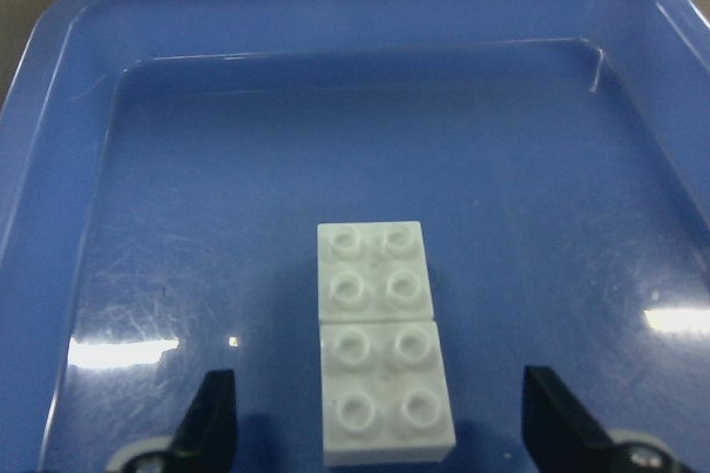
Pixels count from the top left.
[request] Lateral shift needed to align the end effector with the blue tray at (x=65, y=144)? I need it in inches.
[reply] Approximately 4.2 in left.
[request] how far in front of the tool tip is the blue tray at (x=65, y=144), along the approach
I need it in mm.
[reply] 37 mm in the pointing direction.
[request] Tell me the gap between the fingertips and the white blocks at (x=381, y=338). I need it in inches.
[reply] Around 0.8 in, I'd say.
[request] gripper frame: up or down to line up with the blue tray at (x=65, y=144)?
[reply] It's up.
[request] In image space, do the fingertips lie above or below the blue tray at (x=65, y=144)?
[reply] The fingertips appear below the blue tray at (x=65, y=144) in the 2D image.
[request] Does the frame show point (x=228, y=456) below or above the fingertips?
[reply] In the frame, point (x=228, y=456) is below the fingertips.
